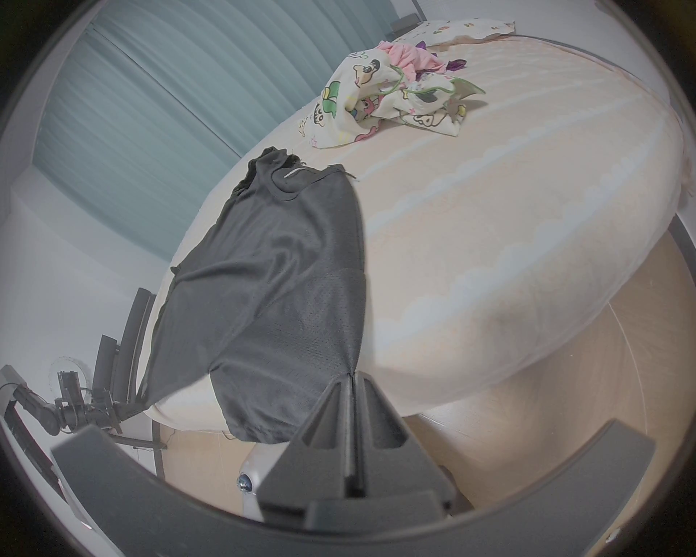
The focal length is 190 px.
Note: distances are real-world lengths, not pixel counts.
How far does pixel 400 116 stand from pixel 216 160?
5.786ft

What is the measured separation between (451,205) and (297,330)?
13.1 cm

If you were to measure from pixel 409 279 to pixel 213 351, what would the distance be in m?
0.203

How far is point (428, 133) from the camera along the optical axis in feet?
0.530

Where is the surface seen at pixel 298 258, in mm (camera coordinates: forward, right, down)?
(149, -40, -16)

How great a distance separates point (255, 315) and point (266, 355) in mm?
41

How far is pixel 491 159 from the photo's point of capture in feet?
0.352

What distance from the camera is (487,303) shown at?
0.082 metres

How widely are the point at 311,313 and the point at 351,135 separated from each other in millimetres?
241

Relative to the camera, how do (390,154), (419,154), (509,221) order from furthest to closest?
1. (390,154)
2. (419,154)
3. (509,221)

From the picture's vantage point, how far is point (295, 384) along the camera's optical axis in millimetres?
107

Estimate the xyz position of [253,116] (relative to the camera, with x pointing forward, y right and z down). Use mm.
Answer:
(1051, -716, -1224)

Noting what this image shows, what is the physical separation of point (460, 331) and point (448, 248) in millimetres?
46

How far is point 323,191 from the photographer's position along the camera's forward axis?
0.546 ft

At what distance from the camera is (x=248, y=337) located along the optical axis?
142 millimetres

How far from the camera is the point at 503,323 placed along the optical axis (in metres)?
0.078

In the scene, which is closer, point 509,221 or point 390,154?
point 509,221

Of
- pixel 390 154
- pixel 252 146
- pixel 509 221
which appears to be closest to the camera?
pixel 509 221

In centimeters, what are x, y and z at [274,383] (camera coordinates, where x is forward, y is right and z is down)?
(11.7, -5.2, 7.3)

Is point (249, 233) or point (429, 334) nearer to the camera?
point (429, 334)

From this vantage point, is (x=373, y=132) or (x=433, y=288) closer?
(x=433, y=288)

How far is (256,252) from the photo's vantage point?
0.643 feet

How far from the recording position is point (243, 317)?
0.522 ft
